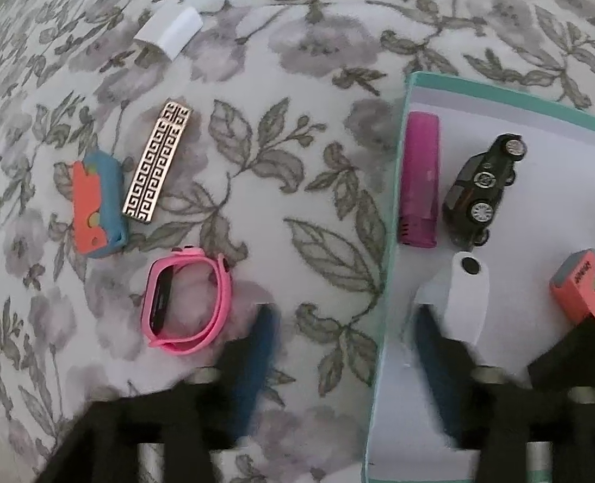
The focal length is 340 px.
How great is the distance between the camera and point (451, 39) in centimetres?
19.5

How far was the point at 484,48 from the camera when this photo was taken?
0.631 feet

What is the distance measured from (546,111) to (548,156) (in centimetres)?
3.2

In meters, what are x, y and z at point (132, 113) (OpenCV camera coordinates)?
(-0.131, -0.096, 0.224)

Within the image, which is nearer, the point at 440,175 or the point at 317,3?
the point at 440,175

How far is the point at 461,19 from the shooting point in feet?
0.65

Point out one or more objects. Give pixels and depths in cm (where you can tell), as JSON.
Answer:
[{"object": "black toy car", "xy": [485, 186], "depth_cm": 14.8}, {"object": "gold patterned bar", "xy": [157, 167], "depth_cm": 19.6}, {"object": "orange-blue case", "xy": [96, 207], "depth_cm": 19.3}, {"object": "magenta stick", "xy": [420, 180], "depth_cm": 17.4}, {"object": "white band", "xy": [469, 300]}, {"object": "pink watch", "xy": [186, 305], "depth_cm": 19.4}]

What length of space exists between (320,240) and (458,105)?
0.12 metres

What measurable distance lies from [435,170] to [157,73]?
8.71 inches

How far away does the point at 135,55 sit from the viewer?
0.779 ft

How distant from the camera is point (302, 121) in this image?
20.3cm

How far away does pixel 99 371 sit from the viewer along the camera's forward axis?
195mm

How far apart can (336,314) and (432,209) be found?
7.8 cm

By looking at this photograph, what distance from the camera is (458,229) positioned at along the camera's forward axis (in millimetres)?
151

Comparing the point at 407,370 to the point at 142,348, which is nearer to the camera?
the point at 407,370

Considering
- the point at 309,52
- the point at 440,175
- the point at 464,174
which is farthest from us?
the point at 309,52

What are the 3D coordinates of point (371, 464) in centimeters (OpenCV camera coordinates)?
(3.9, 13.2, 16.2)

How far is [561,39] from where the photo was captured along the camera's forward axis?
0.18 metres
